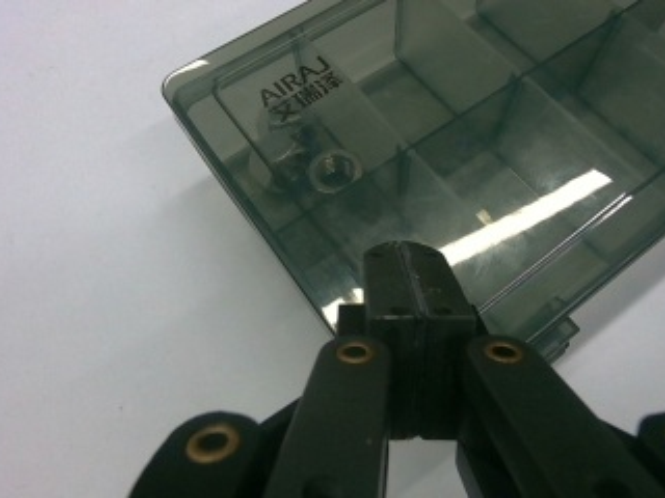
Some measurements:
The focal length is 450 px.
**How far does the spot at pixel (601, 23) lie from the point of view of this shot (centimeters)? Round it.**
15 cm

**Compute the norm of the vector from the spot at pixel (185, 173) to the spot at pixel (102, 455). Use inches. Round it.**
4 in

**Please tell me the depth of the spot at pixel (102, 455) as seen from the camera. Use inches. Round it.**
6 in

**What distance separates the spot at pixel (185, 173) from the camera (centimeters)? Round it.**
19 cm

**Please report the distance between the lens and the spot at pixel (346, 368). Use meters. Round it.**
0.07 m

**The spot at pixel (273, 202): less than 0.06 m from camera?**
no

